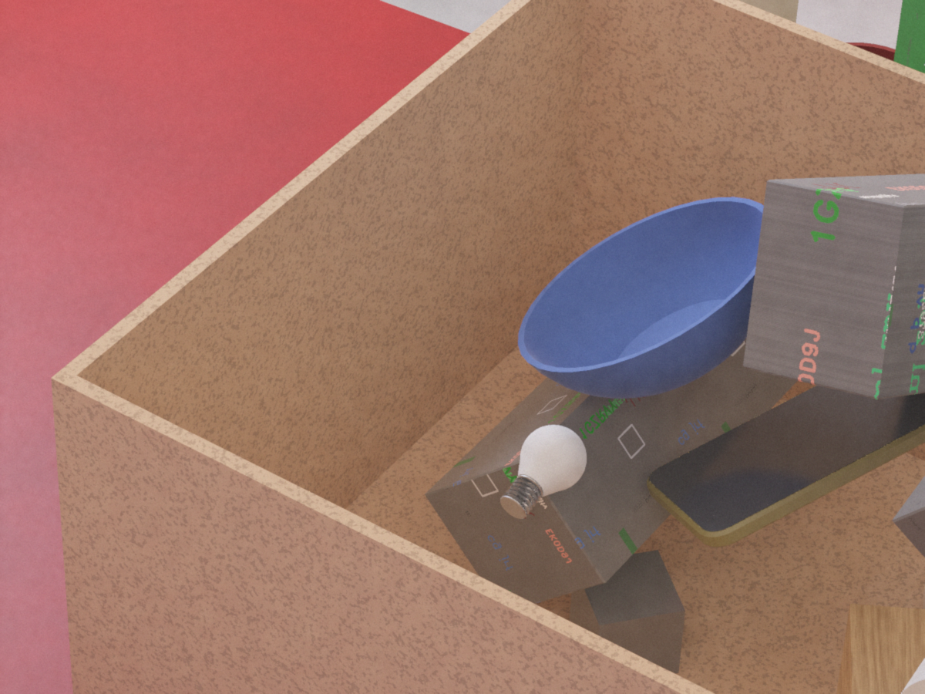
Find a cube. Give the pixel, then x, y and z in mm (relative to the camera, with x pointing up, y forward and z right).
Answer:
[636,611], at (-119, 1466, 79)

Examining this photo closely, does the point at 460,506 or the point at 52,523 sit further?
the point at 52,523

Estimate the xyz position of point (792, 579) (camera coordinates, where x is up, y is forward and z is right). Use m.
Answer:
(-0.111, 1.543, 0.157)

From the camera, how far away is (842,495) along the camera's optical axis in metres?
1.589

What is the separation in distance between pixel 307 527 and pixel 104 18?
0.691 meters

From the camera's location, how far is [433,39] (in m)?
1.879

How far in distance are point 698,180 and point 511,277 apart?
0.108 meters

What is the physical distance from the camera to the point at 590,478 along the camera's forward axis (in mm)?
1441

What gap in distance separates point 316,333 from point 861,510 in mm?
295

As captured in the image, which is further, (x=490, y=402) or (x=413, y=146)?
(x=490, y=402)

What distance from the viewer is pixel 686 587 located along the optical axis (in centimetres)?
153.7

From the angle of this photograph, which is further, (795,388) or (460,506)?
(795,388)

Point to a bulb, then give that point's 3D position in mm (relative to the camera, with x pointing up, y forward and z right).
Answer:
(545, 468), at (-52, 1396, 36)

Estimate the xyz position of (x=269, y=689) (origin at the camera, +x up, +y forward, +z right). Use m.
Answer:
(-0.141, 1.338, -0.080)

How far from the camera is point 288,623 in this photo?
51.36 inches

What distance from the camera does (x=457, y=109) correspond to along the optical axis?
150.5 cm

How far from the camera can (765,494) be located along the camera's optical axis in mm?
1411

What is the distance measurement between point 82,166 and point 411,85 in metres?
0.361

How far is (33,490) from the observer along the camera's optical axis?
1579 millimetres
